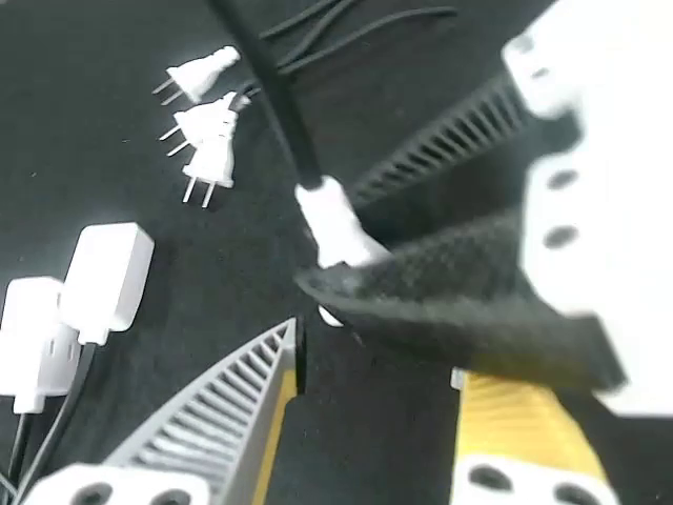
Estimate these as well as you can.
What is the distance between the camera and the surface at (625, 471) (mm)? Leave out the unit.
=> 167
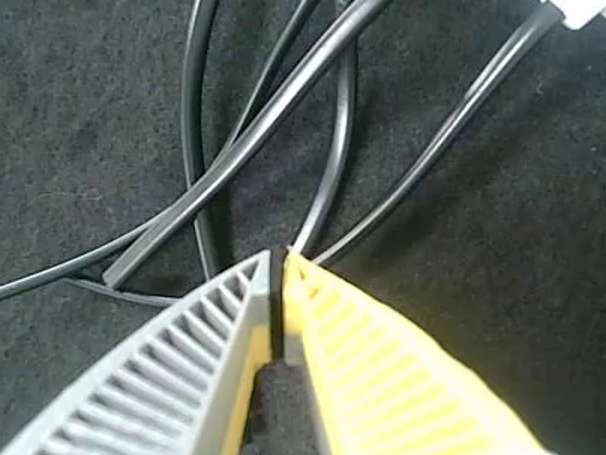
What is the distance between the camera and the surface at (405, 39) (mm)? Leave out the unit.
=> 147
